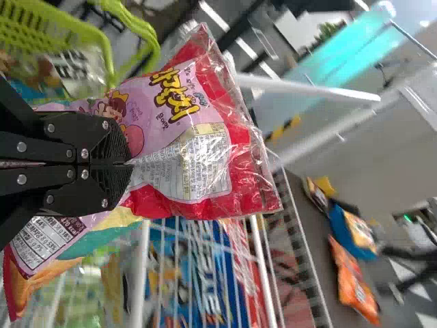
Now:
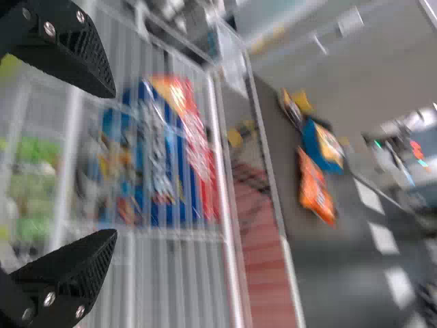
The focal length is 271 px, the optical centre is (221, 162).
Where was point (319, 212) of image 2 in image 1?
[361, 309]
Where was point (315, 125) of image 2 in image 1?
[344, 212]
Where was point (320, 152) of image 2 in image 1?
[353, 241]
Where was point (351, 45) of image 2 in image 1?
[368, 134]
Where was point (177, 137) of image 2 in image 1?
[225, 252]
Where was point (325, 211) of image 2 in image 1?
[367, 308]
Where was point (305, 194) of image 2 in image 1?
[344, 290]
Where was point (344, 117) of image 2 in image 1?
[370, 199]
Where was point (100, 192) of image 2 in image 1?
[149, 311]
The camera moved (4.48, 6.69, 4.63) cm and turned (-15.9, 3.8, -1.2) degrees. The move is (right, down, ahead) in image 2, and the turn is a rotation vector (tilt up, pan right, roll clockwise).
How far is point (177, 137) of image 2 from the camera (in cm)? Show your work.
Match in image 1: (225, 252)
Lens distortion: small
With the camera's turn undone = (225, 252) rotated by (15.9, -3.8, 1.2) degrees = (206, 174)
Shift in y = 174 - 137 = 37 px
Pixels from centre = 174 - 162 = 12 px
Depth = (focal length × move down - pixels from centre × move ahead) / shift = (271 × 6.69 - 12 × 4.63) / 37 = (1812.99 - 55.56) / 37 = 1757.43 / 37 = 47.5 cm
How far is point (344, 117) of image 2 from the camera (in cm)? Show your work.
Match in image 1: (370, 199)
Lens distortion: small
With the camera's turn undone = (370, 199) rotated by (15.9, -3.8, 1.2) degrees = (347, 126)
Shift in y = 126 - 117 = 9 px, too small to triangulate
Depth by eye ≈ 177.1 cm
